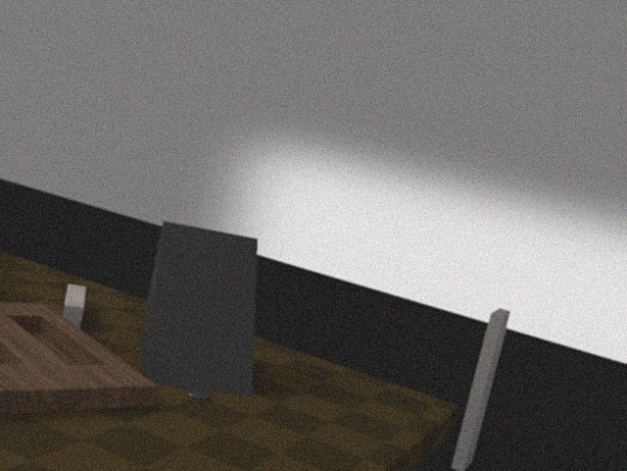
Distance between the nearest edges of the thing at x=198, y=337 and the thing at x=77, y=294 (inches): 2
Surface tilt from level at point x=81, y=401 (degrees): 90
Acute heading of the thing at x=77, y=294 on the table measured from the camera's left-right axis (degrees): 76
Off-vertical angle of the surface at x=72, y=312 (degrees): 0
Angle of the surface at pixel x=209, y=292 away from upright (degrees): 42
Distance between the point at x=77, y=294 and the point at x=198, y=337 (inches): 7
